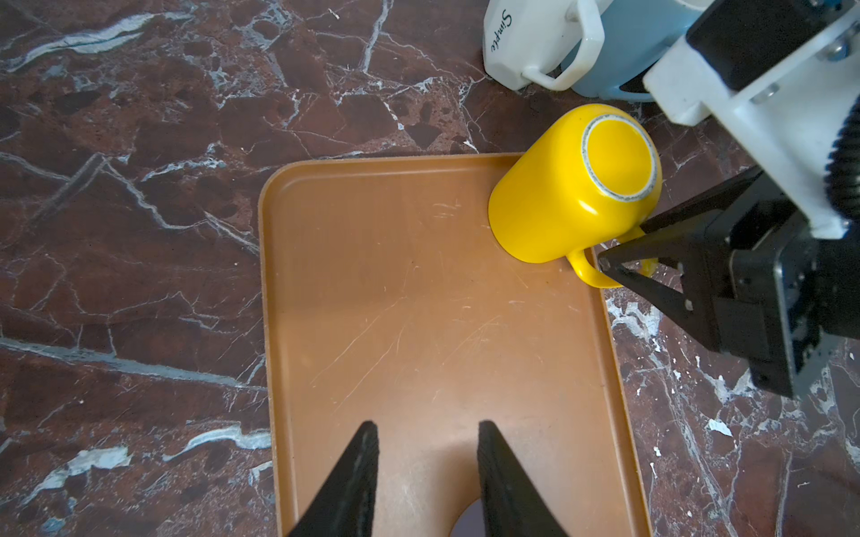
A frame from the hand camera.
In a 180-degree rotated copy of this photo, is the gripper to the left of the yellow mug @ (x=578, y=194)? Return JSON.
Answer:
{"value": "no"}
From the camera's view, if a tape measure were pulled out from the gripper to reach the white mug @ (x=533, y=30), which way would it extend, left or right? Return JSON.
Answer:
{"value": "right"}
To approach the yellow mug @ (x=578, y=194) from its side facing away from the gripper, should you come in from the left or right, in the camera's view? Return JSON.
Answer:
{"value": "right"}
